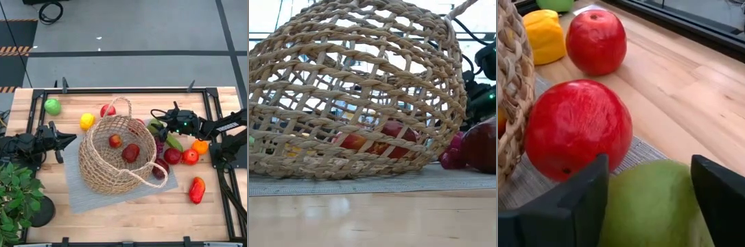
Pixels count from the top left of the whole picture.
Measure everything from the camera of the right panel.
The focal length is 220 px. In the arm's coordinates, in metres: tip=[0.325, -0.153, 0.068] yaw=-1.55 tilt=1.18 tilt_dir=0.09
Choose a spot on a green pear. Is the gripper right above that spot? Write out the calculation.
Green pear: pixel (650, 202)
Where the gripper would land: (654, 165)
Error right in the picture ≈ -0.002 m
Error up in the picture ≈ -0.021 m
Picture right, in the arm's axes = (cos(yaw), sin(yaw)) = (cos(-1.55), sin(-1.55)) = (0.021, -1.000)
Picture up, in the arm's axes = (-sin(yaw), cos(yaw)) = (1.000, 0.021)
Move = error right × picture right + error up × picture up = -0.002 × (0.021, -1.000) + (-0.021) × (1.000, 0.021) = (-0.021, 0.002) m
Goal = tip + move = (0.325, -0.153) + (-0.021, 0.002) = (0.304, -0.151) m
Distance to move = √((-0.021)² + 0.002²) = 0.021 m
Lined up (within 0.02 m)? 0.021 ≥ 0.02, so no
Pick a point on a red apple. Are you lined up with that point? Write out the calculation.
Red apple: pixel (577, 129)
Where the gripper would land: (654, 165)
Error right in the picture ≈ -0.045 m
Error up in the picture ≈ 0.032 m
Picture right, in the arm's axes = (cos(yaw), sin(yaw)) = (cos(-1.55), sin(-1.55)) = (0.021, -1.000)
Picture up, in the arm's axes = (-sin(yaw), cos(yaw)) = (1.000, 0.021)
Move = error right × picture right + error up × picture up = -0.045 × (0.021, -1.000) + 0.032 × (1.000, 0.021) = (0.031, 0.046) m
Goal = tip + move = (0.325, -0.153) + (0.031, 0.046) = (0.356, -0.107) m
Distance to move = √(0.031² + 0.046²) = 0.055 m
Lined up (within 0.02 m)? 0.055 ≥ 0.02, so no
